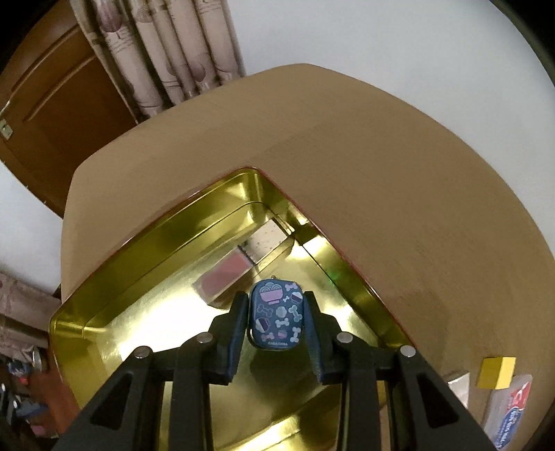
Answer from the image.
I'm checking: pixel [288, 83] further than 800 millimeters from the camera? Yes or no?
no
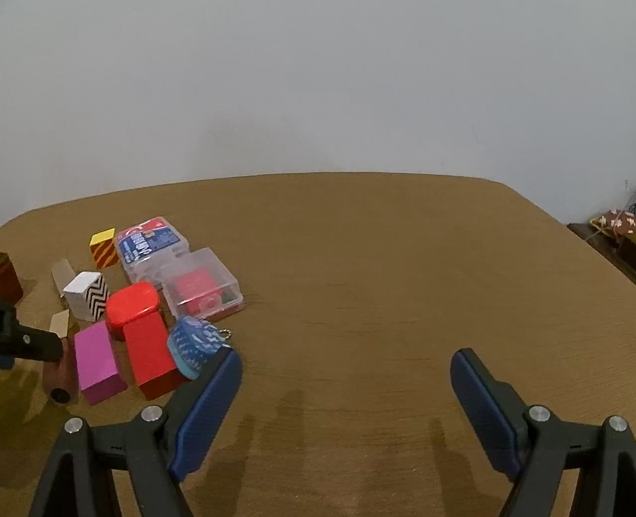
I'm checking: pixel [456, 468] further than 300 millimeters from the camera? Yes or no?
no
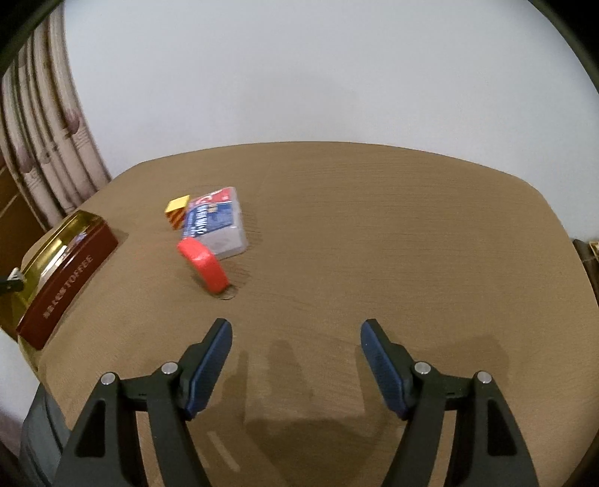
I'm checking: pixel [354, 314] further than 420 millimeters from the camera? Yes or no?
no
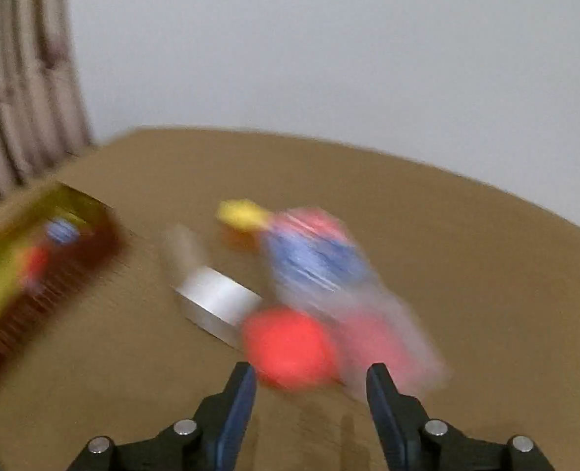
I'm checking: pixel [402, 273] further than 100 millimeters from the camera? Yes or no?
yes
